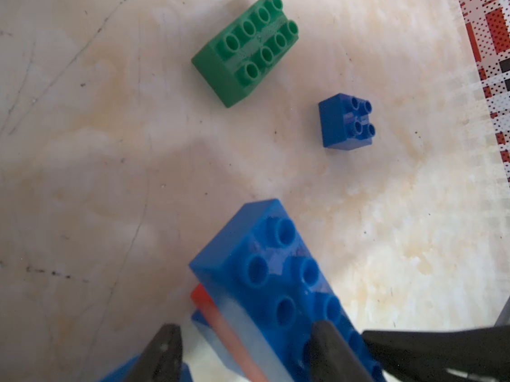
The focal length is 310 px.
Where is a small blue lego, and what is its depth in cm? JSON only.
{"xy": [345, 122], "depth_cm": 20.7}
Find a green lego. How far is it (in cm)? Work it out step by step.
Location: (246, 48)
Endpoints: (229, 25), (269, 71)
Apparent size = √((269 - 229)² + (71 - 25)²) = 61 px
Physical size ≈ 3.0 cm
Distance = focal length · physical size / apparent size = 310 · 3.0 / 61 = 15.2 cm
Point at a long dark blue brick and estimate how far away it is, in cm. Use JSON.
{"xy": [278, 273], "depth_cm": 10.0}
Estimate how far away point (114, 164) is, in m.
0.13
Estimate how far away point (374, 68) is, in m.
0.28
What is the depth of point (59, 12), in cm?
12.7
